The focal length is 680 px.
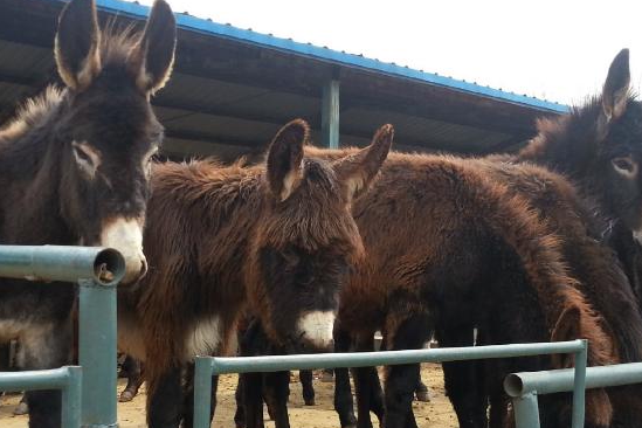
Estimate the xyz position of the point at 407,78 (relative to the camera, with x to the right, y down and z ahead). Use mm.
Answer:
(1204, -1879, 9403)

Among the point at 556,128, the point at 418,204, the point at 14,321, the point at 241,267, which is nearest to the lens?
the point at 14,321

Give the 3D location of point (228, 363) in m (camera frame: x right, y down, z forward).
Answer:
(-0.24, 0.38, 1.75)

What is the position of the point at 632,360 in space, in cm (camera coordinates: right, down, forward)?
(198, 94, 431)

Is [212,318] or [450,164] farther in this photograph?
[450,164]

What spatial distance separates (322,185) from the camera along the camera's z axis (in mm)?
4284

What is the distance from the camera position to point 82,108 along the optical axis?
10.7 feet

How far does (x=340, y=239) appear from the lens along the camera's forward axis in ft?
13.4

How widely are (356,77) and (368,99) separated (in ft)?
3.48

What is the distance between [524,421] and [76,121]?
2392 mm

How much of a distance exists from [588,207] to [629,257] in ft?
2.98

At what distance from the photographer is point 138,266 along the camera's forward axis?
2.80 meters

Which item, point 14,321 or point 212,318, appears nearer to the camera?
point 14,321

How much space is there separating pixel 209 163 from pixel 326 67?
405 centimetres

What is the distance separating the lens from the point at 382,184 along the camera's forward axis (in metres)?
5.61

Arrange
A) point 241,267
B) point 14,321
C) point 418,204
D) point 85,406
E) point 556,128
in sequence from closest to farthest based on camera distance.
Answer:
point 85,406 < point 14,321 < point 241,267 < point 418,204 < point 556,128

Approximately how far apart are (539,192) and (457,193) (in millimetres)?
928

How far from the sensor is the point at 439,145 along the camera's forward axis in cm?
1364

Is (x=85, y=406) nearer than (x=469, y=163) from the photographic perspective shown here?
Yes

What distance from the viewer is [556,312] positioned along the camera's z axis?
4.18m

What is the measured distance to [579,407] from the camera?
2.62 metres

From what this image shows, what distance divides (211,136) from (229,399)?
16.4 feet

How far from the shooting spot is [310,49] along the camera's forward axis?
8484 mm
